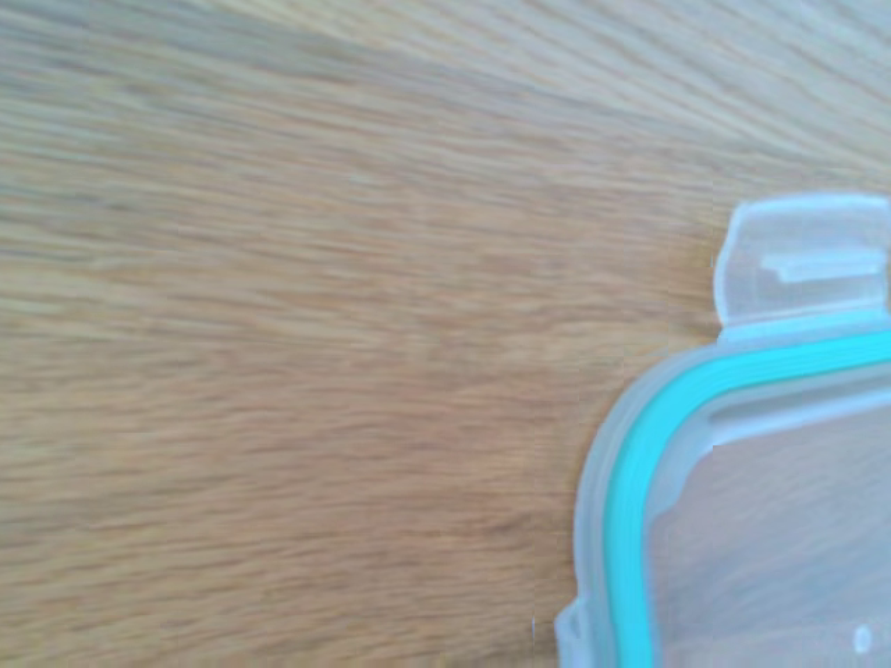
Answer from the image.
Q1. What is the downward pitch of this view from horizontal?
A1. 62°

